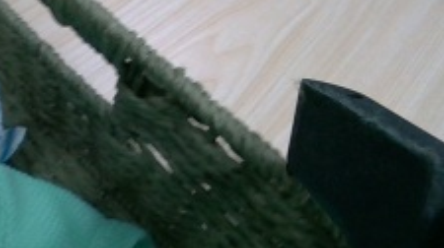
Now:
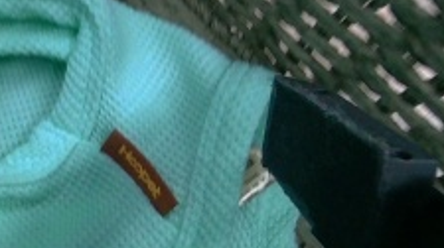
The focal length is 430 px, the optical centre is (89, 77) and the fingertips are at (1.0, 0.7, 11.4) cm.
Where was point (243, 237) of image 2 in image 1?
out of view
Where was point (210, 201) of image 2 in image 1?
out of view
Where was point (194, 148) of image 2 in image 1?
out of view
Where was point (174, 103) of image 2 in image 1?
out of view
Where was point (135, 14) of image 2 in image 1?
[33, 182]
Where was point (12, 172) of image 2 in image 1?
out of view
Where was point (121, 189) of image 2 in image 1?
out of view
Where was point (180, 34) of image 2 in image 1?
[68, 197]
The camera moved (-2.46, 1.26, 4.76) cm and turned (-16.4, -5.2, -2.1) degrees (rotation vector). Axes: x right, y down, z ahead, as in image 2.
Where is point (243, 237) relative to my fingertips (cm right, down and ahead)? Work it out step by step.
In image 1: out of view, so can't triangulate
Depth by eye ~ 13.2 cm
Right of the camera = (x - centre x) * depth / focal length = (243 - 89) * 13.2 / 430 = 4.7 cm
Down from the camera = (y - centre y) * depth / focal length = (237 - 77) * 13.2 / 430 = 4.9 cm
Offset = (right, down, depth) - fingertips = (4.7, 4.9, 13.2) - (1.0, 0.7, 11.4) = (3.7, 4.2, 1.8) cm
Between the fingers? no
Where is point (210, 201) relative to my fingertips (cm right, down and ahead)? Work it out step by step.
In image 1: out of view, so can't triangulate
Depth by eye ~ 13.2 cm
Right of the camera = (x - centre x) * depth / focal length = (210 - 89) * 13.2 / 430 = 3.7 cm
Down from the camera = (y - centre y) * depth / focal length = (201 - 77) * 13.2 / 430 = 3.8 cm
Offset = (right, down, depth) - fingertips = (3.7, 3.8, 13.2) - (1.0, 0.7, 11.4) = (2.7, 3.1, 1.8) cm
Between the fingers? no
